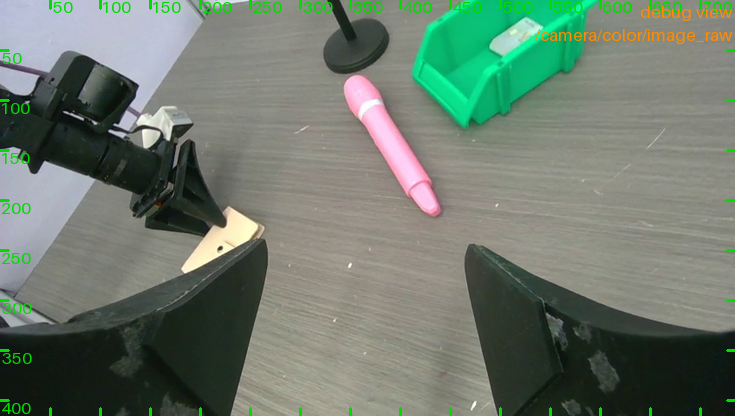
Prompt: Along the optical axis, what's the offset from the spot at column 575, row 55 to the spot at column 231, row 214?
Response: 9 centimetres farther.

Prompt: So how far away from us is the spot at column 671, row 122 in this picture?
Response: Roughly 37 centimetres from the viewpoint.

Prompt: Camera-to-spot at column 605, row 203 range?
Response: 36 centimetres, roughly.

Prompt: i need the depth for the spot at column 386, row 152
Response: It's roughly 45 centimetres from the lens.

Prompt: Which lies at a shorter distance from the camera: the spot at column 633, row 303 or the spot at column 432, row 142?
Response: That's the spot at column 633, row 303.

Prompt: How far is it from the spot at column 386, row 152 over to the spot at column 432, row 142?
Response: Estimated: 6 centimetres.

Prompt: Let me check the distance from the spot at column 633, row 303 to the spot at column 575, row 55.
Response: About 28 centimetres, straight-line.

